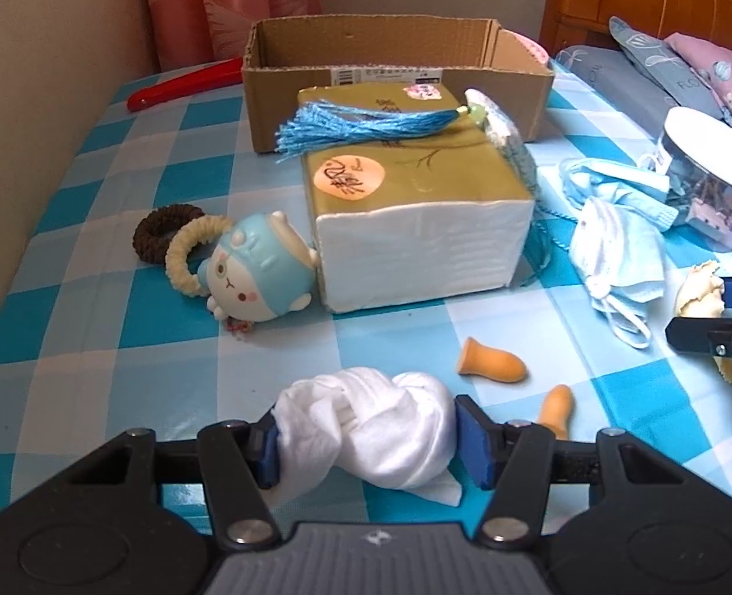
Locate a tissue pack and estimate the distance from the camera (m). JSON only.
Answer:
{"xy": [418, 212], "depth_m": 0.168}

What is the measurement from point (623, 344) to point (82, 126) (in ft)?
1.56

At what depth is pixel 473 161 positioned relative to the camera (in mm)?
188

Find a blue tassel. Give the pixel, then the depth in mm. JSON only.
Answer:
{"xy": [366, 125], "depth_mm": 198}

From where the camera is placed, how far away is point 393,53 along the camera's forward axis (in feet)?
1.21

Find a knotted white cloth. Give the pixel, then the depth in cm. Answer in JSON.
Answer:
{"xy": [377, 434], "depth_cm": 13.0}

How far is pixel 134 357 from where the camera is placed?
0.626ft

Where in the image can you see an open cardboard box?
[395,66]

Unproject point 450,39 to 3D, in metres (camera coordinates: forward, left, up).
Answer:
(0.361, -0.080, 0.249)

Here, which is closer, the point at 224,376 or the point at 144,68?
the point at 224,376

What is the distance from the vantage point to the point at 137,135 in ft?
1.10

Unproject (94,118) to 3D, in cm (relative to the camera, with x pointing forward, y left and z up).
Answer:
(36.2, 28.5, 18.7)

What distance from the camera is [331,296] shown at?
194mm

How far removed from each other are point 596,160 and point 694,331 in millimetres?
132

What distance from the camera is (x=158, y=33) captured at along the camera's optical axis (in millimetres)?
505

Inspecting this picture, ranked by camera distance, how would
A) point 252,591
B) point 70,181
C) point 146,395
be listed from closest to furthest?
1. point 252,591
2. point 146,395
3. point 70,181

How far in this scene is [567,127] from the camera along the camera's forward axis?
0.35 m

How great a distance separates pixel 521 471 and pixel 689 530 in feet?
0.12

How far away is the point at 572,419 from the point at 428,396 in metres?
0.08

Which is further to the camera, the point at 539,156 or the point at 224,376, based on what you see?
the point at 539,156

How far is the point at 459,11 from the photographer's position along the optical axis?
3.352 feet

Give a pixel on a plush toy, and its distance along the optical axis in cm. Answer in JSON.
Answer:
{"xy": [261, 273], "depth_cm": 17.5}
